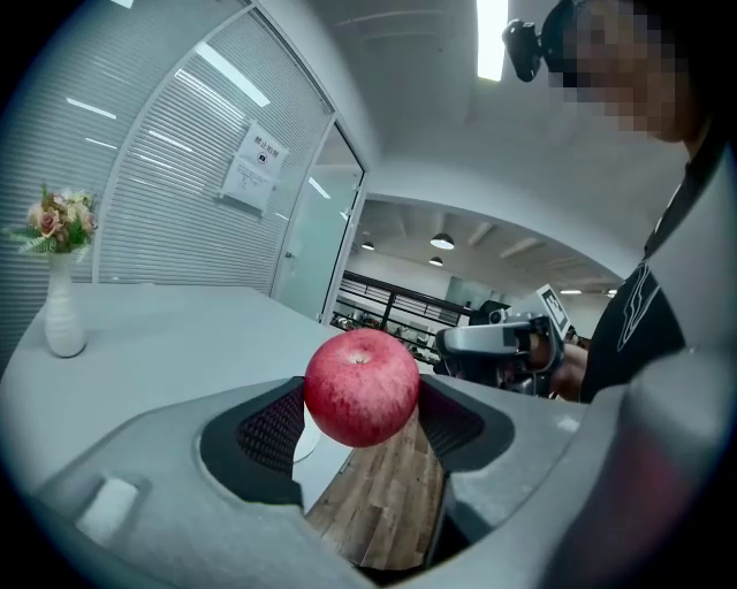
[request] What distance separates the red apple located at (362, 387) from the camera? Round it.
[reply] Roughly 8 centimeters.
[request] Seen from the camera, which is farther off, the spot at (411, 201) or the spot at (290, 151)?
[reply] The spot at (411, 201).
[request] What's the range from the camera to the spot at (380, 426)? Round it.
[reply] Roughly 7 centimeters.
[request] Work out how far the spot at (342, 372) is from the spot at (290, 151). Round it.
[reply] Roughly 148 centimeters.
